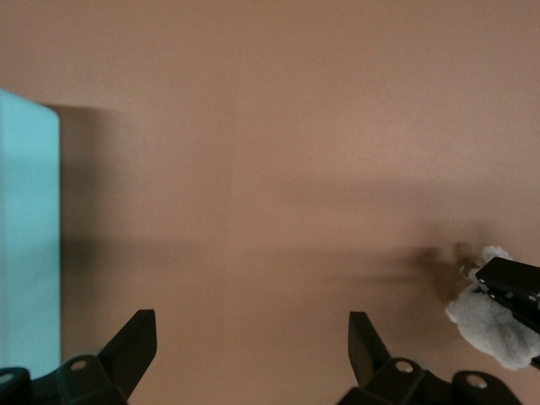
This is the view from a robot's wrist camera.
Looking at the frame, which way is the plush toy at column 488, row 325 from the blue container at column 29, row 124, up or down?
down
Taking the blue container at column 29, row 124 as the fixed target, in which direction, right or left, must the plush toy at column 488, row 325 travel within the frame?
left
